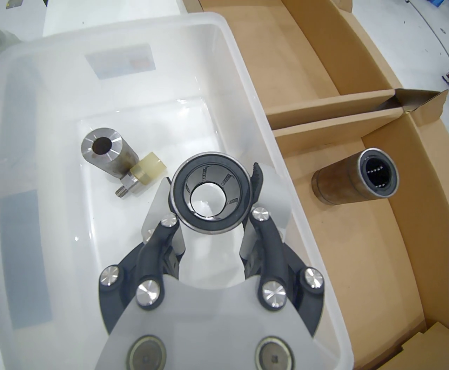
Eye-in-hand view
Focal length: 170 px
**Question:** The steel cylinder at pixel (x=357, y=181) — how wide is it in reality? Answer in cm. Round it. Answer in a sentence.
**Answer:** To grasp the steel cylinder at pixel (x=357, y=181), the gripper must open about 5 cm.

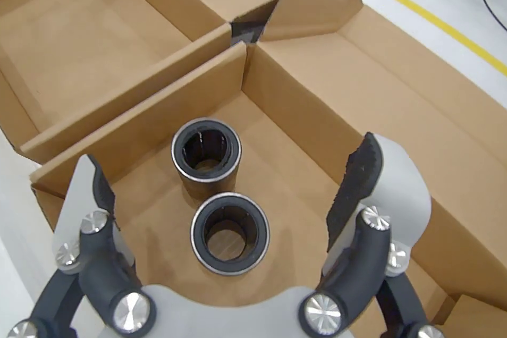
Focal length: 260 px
**Question:** The dark linear bearing at pixel (x=232, y=210) — how wide is it in reality? Answer in cm. Round it. Answer in a sentence.
**Answer:** To grasp the dark linear bearing at pixel (x=232, y=210), the gripper must open about 5 cm.

